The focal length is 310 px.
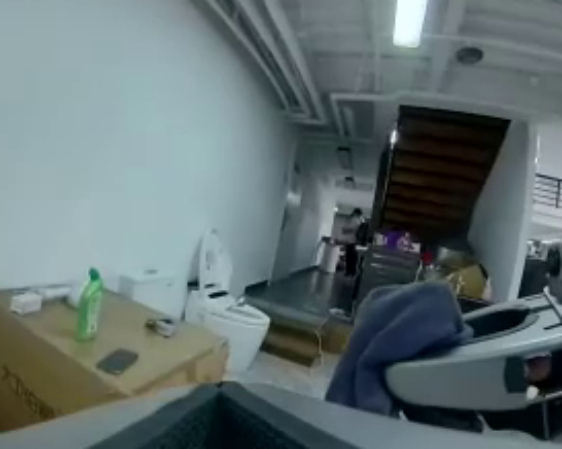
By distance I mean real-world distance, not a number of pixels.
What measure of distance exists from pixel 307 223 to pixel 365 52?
9.330ft

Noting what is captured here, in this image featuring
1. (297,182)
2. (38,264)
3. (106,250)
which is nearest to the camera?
(38,264)

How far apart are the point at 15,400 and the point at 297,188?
4302 mm

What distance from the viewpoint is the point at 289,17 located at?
7.822ft

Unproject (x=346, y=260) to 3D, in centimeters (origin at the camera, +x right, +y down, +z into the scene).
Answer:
(100.3, 54.1, 473.4)

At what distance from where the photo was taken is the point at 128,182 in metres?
1.502

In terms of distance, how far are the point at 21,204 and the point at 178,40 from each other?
52.64 inches

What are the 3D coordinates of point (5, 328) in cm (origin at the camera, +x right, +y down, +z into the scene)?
(-90.3, 35.4, 75.3)

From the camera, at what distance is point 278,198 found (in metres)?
4.026

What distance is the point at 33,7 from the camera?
0.800 meters

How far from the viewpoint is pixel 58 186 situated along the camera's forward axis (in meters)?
1.097

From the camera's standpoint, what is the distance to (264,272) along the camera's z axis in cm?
399.3

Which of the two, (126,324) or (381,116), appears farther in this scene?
(381,116)

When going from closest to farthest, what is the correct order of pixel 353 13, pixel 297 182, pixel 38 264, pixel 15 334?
1. pixel 15 334
2. pixel 38 264
3. pixel 353 13
4. pixel 297 182

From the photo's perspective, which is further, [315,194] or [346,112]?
[315,194]

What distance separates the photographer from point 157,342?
36.60 inches

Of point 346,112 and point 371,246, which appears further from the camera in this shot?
point 346,112

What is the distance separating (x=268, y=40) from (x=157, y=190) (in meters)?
1.428

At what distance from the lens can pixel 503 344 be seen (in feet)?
0.444

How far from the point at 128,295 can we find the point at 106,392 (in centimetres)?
85.1

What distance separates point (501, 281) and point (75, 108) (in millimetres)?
3862

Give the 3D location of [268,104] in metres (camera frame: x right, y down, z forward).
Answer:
(-0.107, -1.288, 3.215)

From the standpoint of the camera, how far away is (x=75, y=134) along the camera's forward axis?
3.715ft
